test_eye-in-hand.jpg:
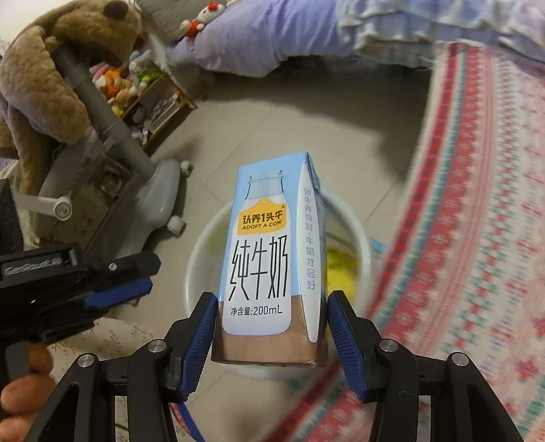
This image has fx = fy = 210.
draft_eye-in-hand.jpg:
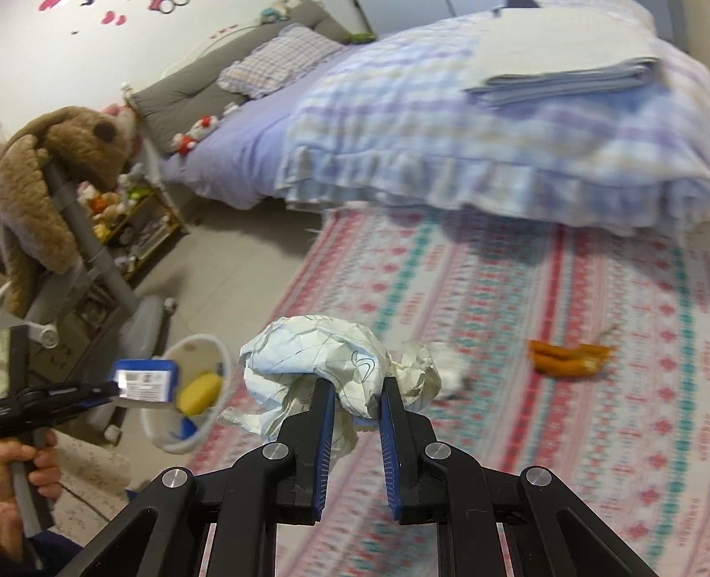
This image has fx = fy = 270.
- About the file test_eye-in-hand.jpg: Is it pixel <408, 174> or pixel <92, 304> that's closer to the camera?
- pixel <92, 304>
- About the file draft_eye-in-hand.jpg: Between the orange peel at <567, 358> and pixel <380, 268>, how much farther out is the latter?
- 0.174 m
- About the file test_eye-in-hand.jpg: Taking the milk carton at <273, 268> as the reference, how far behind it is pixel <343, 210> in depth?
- 0.082 m
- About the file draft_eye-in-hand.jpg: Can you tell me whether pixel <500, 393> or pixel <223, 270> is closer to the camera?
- pixel <500, 393>
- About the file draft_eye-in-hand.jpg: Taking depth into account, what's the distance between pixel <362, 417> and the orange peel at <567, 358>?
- 0.187 m
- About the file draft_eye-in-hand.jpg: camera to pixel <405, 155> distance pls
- 0.331 m
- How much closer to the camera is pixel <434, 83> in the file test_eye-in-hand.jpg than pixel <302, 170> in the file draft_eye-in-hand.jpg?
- 0.275 m
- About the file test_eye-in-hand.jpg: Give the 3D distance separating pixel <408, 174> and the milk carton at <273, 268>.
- 0.530 m
